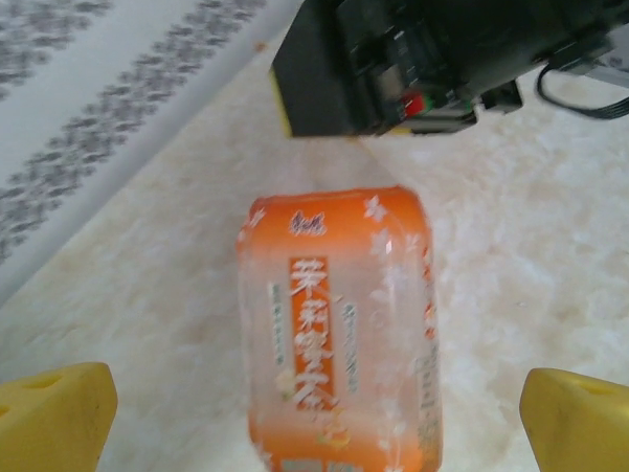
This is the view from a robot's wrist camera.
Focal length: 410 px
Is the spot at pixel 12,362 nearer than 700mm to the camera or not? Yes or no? Yes
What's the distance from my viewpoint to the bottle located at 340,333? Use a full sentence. In camera coordinates, the bottle located at 340,333 has a depth of 182mm.
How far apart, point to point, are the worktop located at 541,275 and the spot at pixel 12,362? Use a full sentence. The actual distance between the worktop located at 541,275 and the spot at pixel 12,362 is close to 583mm.
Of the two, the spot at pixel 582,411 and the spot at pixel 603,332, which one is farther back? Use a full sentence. Looking at the spot at pixel 582,411 and the spot at pixel 603,332, the one further back is the spot at pixel 603,332.
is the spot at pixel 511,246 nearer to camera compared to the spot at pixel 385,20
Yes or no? No
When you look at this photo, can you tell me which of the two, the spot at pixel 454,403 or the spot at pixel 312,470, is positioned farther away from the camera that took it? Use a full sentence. Between the spot at pixel 454,403 and the spot at pixel 312,470, the object deeper in the scene is the spot at pixel 454,403.
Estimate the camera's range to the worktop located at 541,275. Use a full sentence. In camera coordinates, the worktop located at 541,275 has a depth of 378mm.
